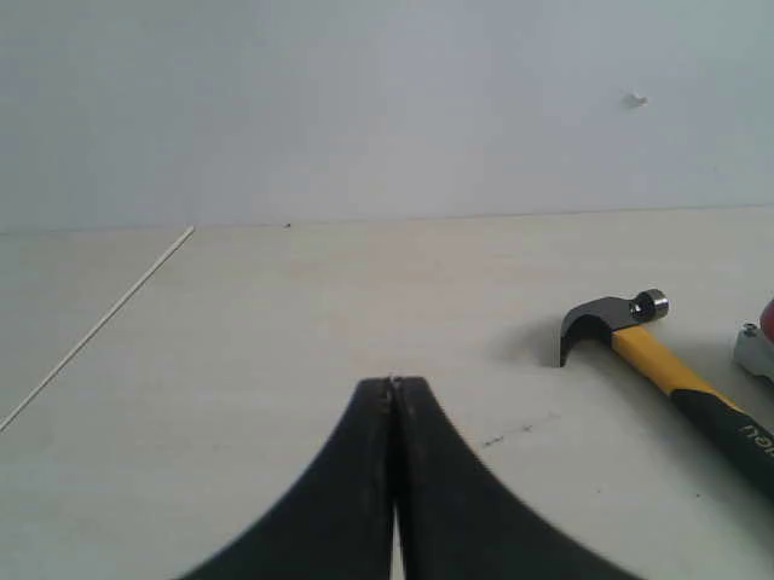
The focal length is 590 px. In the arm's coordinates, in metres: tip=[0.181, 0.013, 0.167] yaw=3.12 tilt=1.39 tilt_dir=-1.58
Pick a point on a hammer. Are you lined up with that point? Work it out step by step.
Hammer: at (659, 364)
Going straight down, the gripper lands: below the picture
Offset right in the picture ≈ 0.170 m
Offset up in the picture ≈ 0.223 m
Picture right, in the arm's axes = (cos(yaw), sin(yaw)) = (cos(3.12), sin(3.12)) = (-1.000, 0.022)
Picture up, in the arm's axes = (-sin(yaw), cos(yaw)) = (-0.022, -1.000)
Move = offset right × picture right + offset up × picture up = 0.170 × (-1.000, 0.022) + 0.223 × (-0.022, -1.000) = (-0.175, -0.219) m
Target = tip + move = (0.181, 0.013) + (-0.175, -0.219) = (0.006, -0.206) m
Distance to move = √((-0.175)² + (-0.219)²) = 0.280 m
Lined up (within 0.02 m)? 0.280 ≥ 0.02, so no
